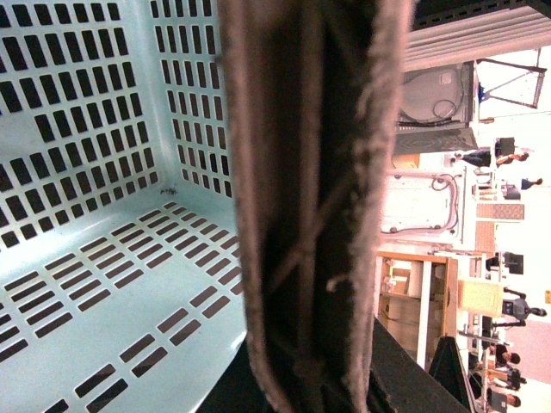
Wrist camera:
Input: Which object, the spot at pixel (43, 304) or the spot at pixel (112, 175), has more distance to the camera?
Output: The spot at pixel (112, 175).
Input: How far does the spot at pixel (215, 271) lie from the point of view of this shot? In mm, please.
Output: 150 mm.
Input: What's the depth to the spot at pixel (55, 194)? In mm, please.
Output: 153 mm.
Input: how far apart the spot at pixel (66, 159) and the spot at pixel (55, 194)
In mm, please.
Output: 16 mm.
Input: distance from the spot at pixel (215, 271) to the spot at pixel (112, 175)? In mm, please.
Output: 74 mm.
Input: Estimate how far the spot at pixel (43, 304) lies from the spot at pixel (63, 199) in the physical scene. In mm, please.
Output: 47 mm.
